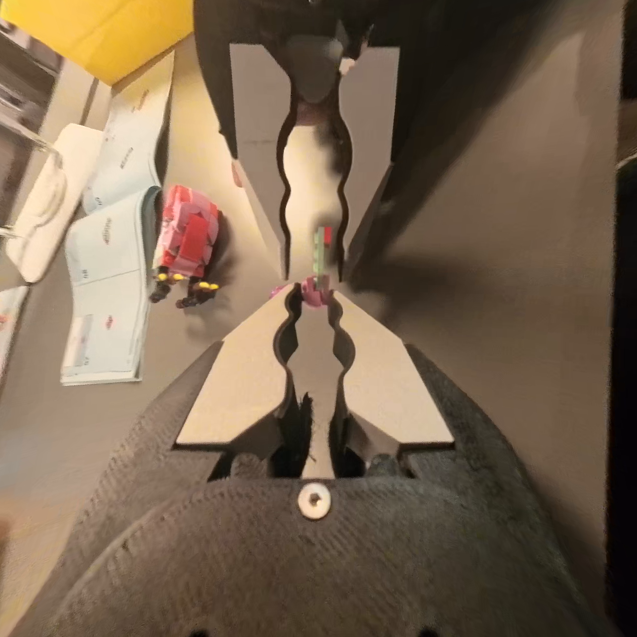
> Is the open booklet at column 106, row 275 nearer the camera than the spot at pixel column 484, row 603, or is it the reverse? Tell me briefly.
Going with the spot at pixel column 484, row 603.
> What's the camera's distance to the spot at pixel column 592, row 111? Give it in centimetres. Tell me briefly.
It's about 13.0 cm away.
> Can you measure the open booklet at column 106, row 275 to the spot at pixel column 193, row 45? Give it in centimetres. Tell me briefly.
About 28.0 cm.
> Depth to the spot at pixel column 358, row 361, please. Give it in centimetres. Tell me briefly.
Its depth is about 8.8 cm.
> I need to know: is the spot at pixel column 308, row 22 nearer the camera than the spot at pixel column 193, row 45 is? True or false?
True
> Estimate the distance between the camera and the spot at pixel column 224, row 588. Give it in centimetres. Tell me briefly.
Around 4.0 cm.
